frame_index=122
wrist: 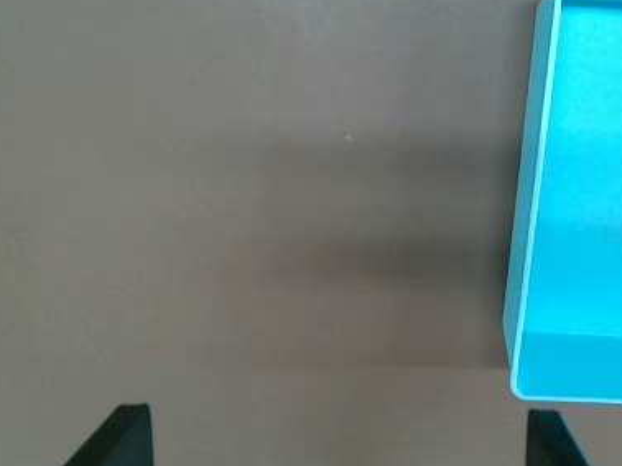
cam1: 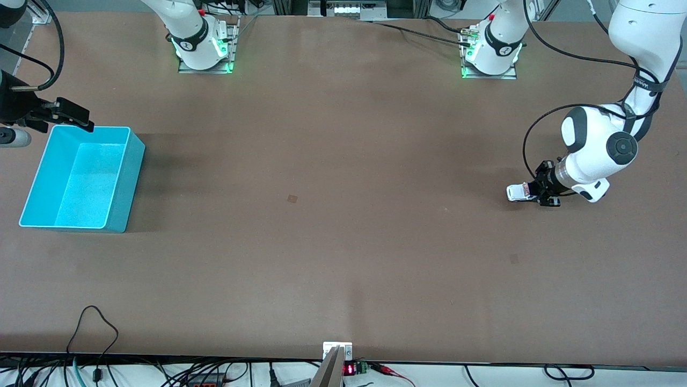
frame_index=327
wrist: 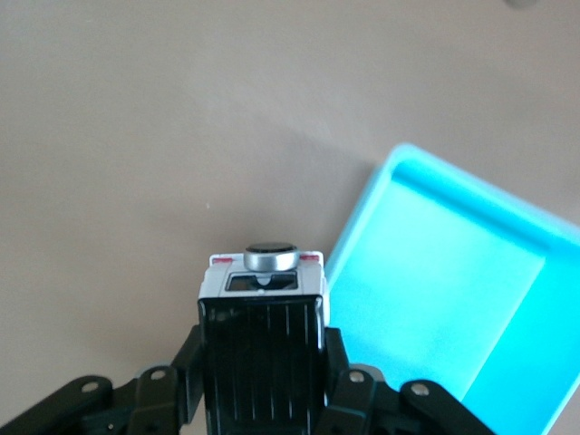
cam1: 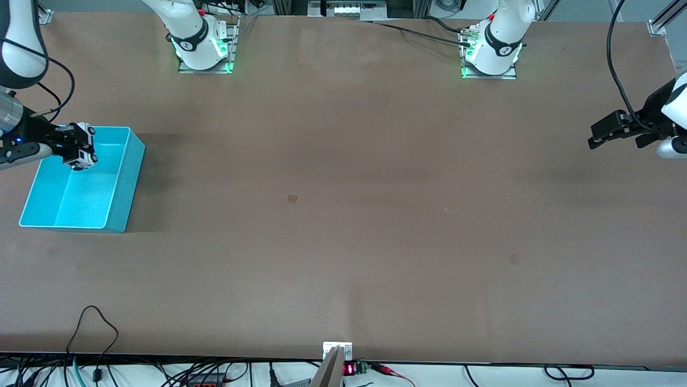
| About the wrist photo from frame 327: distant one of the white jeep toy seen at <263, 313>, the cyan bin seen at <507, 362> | the cyan bin |
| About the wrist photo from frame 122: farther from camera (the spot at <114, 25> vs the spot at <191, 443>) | the spot at <191, 443> |
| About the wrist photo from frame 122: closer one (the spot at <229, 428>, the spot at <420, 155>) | the spot at <420, 155> |
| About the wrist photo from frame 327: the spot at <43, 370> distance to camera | 427 mm |
